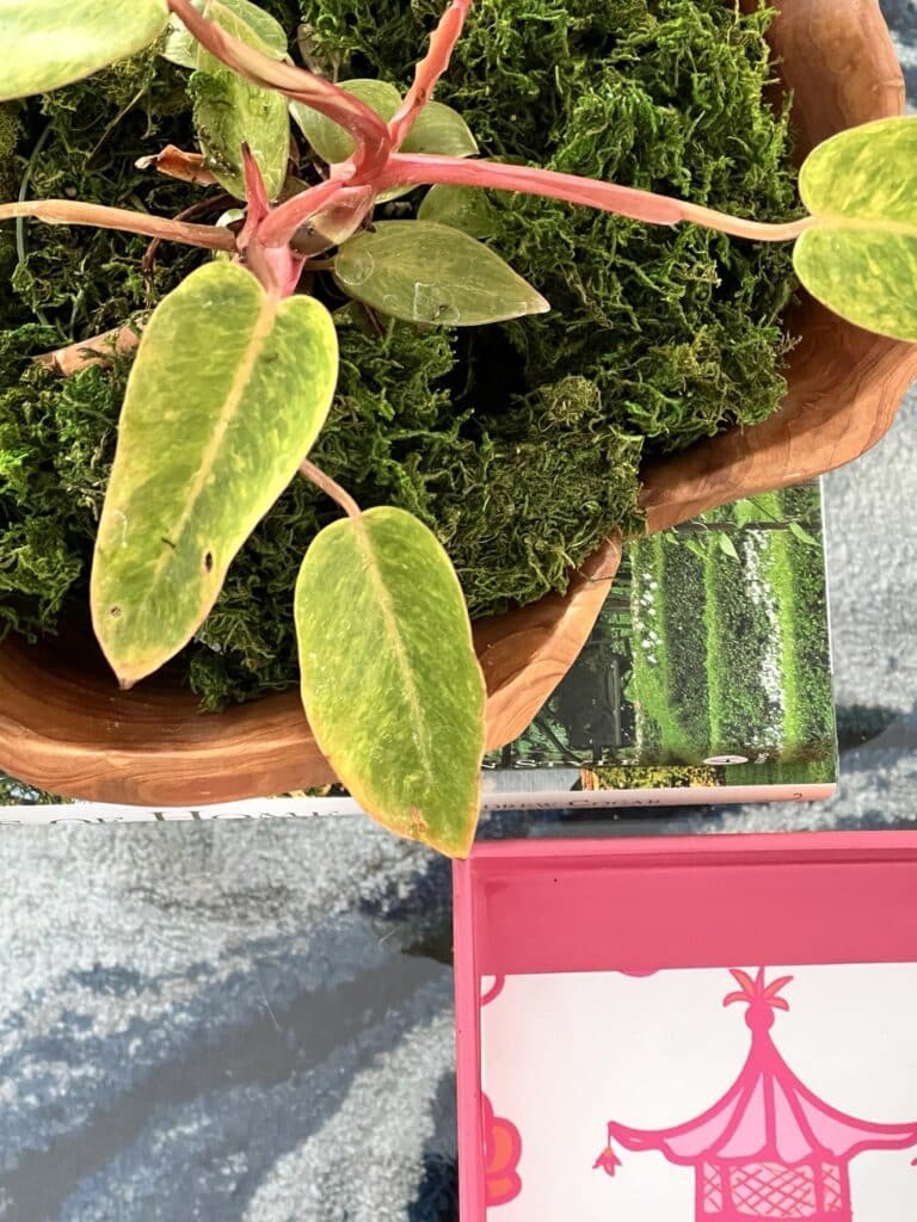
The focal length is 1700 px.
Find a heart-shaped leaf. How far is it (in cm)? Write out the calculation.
Position in the image: (202, 454)
Endpoints: (117, 673), (264, 292)
Size in the image = √((264 − 117)² + (673 − 292)²) = 408 px
True size ≈ 9.2 cm
Depth = focal length × true size / size in the image = 1700 × 9.2 / 408 = 38.3 cm
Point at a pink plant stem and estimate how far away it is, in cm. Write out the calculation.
Position in the image: (576, 193)
Endpoints: (389, 160), (811, 226)
Size in the image = √((811 − 389)² + (226 − 160)²) = 427 px
True size ≈ 10.5 cm
Depth = focal length × true size / size in the image = 1700 × 10.5 / 427 = 41.8 cm
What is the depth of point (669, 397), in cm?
49.8
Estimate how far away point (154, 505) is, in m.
0.38
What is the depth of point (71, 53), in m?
0.40
